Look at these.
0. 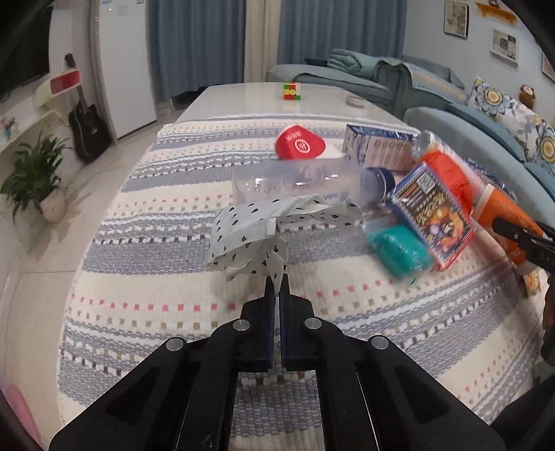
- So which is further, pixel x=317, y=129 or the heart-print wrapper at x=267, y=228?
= pixel x=317, y=129
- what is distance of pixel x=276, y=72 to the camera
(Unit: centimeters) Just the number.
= 129.2
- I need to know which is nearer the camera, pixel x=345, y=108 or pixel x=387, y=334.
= pixel x=387, y=334
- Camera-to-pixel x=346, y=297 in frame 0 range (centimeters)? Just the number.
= 15.1
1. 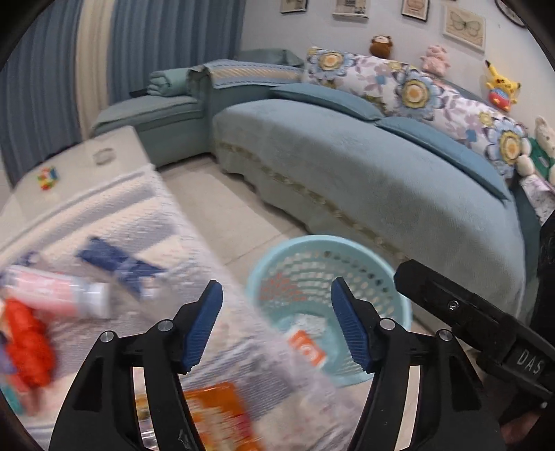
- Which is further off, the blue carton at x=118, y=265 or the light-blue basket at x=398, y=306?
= light-blue basket
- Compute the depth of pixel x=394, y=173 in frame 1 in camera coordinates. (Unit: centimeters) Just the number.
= 52.0
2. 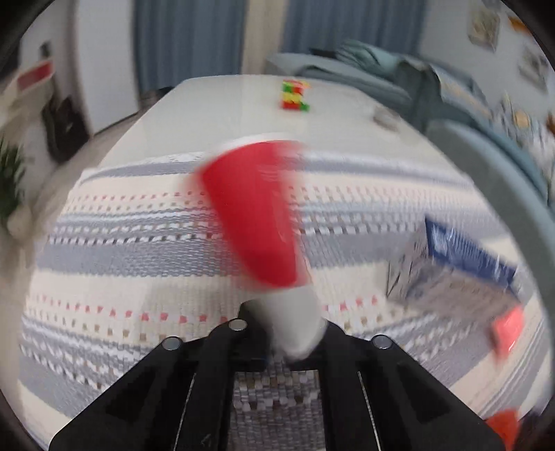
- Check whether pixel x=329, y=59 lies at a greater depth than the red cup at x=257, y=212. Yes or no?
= Yes
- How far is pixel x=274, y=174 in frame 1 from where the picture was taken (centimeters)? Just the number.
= 87.3
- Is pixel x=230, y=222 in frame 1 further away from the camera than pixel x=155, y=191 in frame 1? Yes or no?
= Yes
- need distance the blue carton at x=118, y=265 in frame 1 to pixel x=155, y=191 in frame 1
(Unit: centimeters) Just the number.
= 23.7
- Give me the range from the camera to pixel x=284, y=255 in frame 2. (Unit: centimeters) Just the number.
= 7.2
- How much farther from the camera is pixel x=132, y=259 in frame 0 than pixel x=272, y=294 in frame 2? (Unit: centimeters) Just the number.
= 9.0
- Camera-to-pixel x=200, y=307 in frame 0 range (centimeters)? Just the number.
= 14.0
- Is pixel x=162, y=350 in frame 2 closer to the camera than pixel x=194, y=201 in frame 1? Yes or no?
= Yes
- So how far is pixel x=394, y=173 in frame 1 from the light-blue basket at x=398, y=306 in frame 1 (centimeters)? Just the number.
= 37.5
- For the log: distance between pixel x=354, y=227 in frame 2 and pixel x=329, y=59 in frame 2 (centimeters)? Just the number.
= 163.0
